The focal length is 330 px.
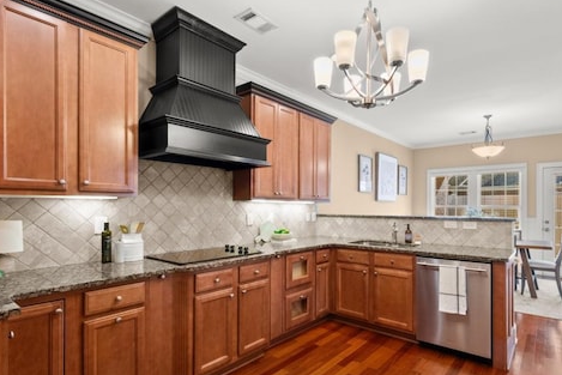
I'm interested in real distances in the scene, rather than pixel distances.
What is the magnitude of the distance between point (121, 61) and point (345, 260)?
106 inches

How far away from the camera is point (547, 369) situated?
241 cm

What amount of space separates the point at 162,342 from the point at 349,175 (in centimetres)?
372

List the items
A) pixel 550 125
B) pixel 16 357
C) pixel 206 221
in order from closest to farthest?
pixel 16 357
pixel 206 221
pixel 550 125

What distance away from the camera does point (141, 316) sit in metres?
2.11

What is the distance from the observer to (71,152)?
2.17 metres

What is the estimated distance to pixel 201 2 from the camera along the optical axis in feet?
8.24

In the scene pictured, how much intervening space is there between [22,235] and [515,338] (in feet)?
13.4

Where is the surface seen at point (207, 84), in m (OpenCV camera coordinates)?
(-0.59, -0.85, 2.82)

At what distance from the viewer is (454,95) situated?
165 inches

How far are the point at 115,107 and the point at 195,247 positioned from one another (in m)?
1.35

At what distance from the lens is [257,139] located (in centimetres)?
294

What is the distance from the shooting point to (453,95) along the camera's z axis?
4205mm

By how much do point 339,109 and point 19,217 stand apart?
391cm

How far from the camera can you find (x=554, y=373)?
2.35m

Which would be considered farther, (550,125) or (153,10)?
(550,125)

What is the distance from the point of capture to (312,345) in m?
3.02

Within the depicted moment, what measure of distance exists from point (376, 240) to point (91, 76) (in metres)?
3.15

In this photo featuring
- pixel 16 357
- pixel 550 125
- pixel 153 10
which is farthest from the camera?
pixel 550 125

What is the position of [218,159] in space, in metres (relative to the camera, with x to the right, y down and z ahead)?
(-0.49, -0.22, 2.73)

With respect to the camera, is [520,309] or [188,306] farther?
[520,309]

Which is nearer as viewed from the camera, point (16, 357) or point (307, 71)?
point (16, 357)

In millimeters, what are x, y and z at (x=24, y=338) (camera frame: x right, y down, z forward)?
(-1242, 743, 1688)
